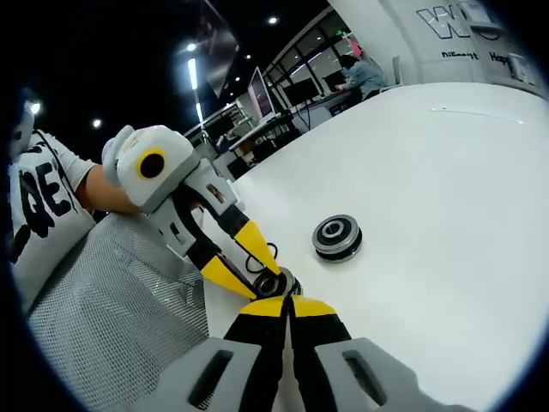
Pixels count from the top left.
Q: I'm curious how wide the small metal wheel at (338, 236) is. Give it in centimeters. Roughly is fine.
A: about 4 centimeters
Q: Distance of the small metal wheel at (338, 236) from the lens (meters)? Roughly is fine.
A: about 0.14 meters
